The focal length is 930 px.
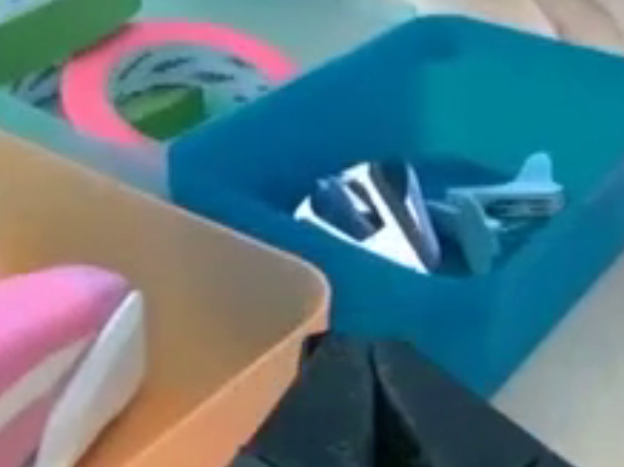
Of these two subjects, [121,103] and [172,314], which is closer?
[172,314]

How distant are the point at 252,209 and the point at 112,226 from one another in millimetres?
48

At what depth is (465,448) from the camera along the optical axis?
0.076 metres

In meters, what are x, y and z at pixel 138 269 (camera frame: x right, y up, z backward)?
(-0.056, -0.011, -0.295)

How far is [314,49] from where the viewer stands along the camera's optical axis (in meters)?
0.466

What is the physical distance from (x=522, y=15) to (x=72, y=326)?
44.6 cm

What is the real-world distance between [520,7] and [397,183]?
0.318 meters

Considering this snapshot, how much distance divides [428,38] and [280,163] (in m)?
0.108

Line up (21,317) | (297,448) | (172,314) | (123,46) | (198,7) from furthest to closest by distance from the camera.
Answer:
(198,7) > (123,46) > (172,314) > (21,317) > (297,448)

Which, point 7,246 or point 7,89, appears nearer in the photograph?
point 7,246

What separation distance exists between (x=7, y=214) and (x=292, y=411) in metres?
0.262

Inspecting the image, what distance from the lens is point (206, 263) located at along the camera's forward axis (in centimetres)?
27.6

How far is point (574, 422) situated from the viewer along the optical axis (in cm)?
29.7

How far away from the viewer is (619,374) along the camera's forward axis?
0.318 meters

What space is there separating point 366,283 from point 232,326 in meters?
0.043

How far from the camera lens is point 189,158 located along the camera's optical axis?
32.0cm

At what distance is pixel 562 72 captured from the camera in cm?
39.4

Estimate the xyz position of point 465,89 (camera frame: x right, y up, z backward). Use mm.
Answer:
(71, 67, -429)

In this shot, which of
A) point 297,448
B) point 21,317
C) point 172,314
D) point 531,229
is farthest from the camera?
point 531,229

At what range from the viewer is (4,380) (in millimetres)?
233

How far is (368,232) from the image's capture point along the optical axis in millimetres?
352

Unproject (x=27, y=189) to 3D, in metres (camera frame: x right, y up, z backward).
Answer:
(-0.098, 0.015, -0.314)

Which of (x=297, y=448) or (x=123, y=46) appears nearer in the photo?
(x=297, y=448)
